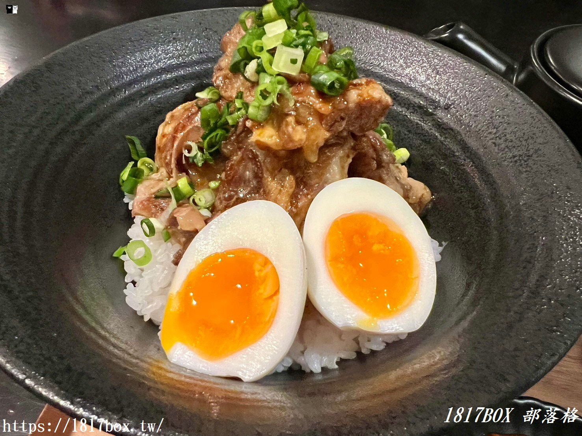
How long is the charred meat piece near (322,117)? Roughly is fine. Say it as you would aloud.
Five centimetres

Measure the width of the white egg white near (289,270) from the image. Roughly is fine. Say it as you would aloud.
Four centimetres

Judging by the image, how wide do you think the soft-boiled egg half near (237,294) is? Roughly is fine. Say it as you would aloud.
Four centimetres

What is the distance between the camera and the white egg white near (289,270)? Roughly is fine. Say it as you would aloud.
Fifteen centimetres

